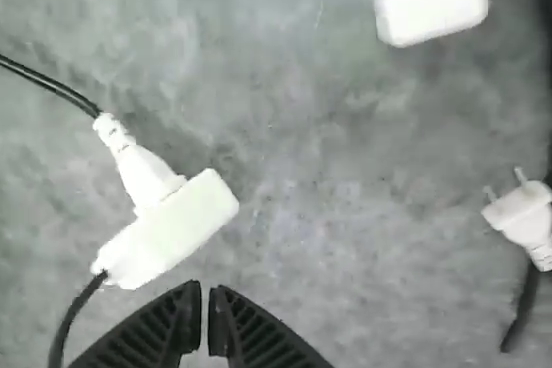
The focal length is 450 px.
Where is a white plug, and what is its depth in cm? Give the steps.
Location: (415, 14)
Edge pixels: (376, 16), (486, 16)
Apparent span = 486 − 376 = 110 px
Actual span ≈ 3.5 cm
Distance = focal length × actual span ÷ apparent span = 450 × 3.5 ÷ 110 = 14.3 cm
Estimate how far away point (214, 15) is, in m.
0.164
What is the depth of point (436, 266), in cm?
20.8
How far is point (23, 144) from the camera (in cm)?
18.3
